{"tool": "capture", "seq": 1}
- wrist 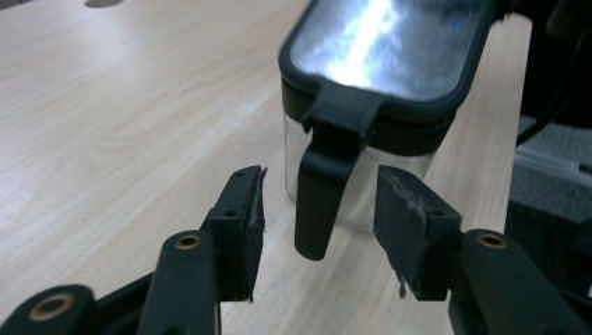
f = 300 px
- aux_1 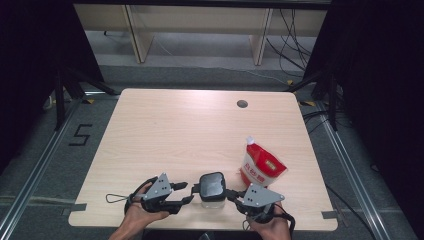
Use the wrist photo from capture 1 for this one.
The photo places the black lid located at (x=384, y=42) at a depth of 4.5 inches.
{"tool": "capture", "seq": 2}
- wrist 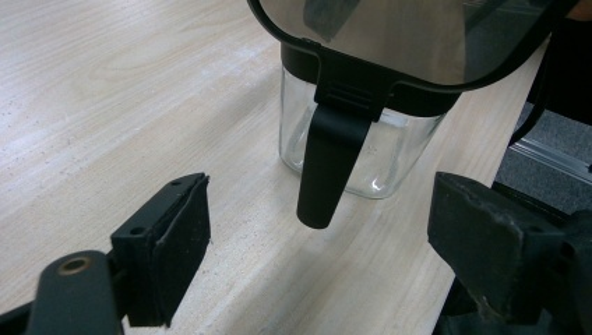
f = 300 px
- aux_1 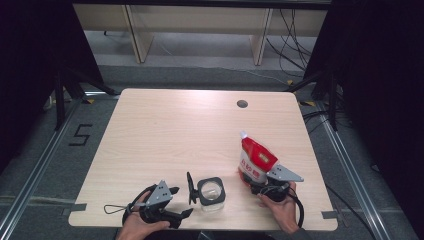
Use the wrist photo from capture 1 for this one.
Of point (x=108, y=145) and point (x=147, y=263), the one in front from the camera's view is point (x=147, y=263).
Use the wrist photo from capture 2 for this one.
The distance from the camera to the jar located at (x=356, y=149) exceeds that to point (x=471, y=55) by 1.0 inches.
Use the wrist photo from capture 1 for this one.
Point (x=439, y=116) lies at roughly 4.1 inches from the camera.
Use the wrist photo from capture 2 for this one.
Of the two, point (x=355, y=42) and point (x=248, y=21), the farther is point (x=248, y=21).
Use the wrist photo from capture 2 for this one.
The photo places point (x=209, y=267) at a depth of 5.6 inches.
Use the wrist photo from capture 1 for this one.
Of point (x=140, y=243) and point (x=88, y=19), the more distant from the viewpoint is point (x=88, y=19).
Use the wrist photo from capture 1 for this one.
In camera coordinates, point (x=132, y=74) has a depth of 11.1 inches.
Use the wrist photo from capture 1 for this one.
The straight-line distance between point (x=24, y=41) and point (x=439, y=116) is 16.4 inches.
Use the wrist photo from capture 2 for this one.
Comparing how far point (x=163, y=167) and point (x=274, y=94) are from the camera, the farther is point (x=274, y=94).
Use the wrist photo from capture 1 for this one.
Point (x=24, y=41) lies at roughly 12.6 inches from the camera.
